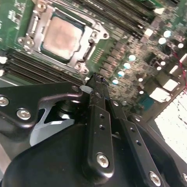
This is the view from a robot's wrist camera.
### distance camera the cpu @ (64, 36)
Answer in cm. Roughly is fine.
Somewhere near 19 centimeters.

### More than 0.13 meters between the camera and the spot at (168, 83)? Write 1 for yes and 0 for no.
1

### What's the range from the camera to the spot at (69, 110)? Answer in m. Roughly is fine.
Roughly 0.11 meters.

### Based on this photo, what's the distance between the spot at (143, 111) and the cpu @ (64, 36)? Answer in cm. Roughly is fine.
Straight line: 16 centimeters.

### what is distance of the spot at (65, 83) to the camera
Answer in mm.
It's about 109 millimeters away.

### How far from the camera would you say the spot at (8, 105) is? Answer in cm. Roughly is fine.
I'd say 7 centimeters.

